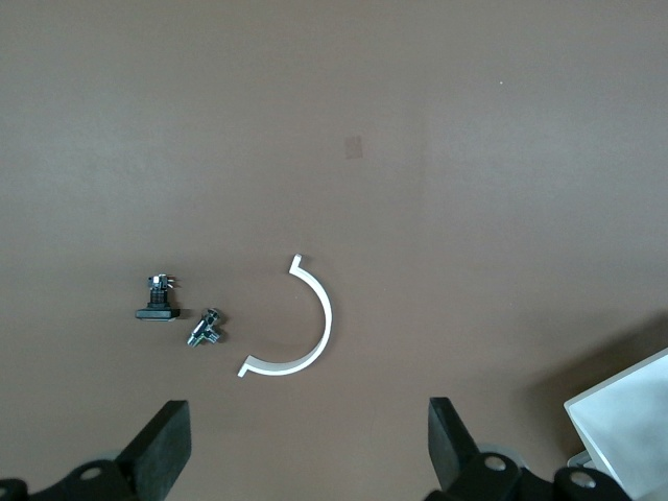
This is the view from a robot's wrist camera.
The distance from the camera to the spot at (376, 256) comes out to 57.0 cm.
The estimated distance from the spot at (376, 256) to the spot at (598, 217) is 31.3 cm.
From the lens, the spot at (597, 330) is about 57.9 cm away.
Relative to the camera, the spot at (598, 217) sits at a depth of 55.8 cm.
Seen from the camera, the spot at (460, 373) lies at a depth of 59.1 cm.
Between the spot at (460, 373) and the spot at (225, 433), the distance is 36.3 cm.
